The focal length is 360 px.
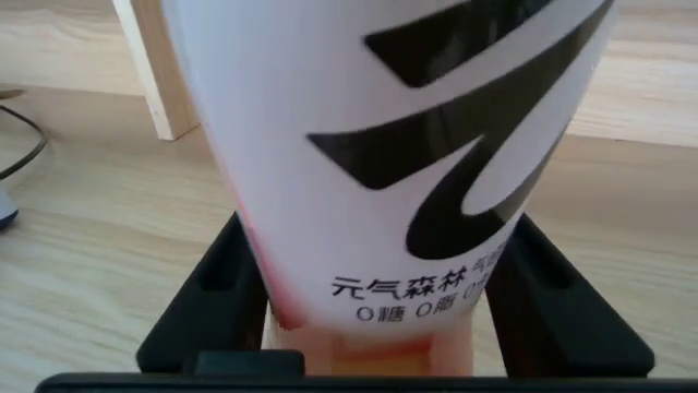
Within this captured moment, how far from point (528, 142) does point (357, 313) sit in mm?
46

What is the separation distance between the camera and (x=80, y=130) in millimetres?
385

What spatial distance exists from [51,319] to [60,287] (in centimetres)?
2.3

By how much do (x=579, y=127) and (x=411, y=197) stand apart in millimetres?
328

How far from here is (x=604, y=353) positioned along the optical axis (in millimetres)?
64

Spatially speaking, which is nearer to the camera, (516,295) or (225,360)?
(225,360)

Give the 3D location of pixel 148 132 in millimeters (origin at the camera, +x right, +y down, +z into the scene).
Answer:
(-208, -65, 373)

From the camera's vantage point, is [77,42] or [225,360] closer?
[225,360]

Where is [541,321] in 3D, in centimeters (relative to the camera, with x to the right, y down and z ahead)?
(3.9, 2.5, 7.2)

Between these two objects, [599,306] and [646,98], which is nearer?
[599,306]

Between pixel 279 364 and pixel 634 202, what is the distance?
0.911 feet

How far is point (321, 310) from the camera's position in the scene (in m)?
0.077

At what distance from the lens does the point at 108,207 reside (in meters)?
0.262

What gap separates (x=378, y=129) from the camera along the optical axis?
4.8 centimetres

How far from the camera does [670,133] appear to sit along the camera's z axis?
0.294m

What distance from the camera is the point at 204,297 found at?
76mm

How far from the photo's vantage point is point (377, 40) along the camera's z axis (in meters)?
0.042
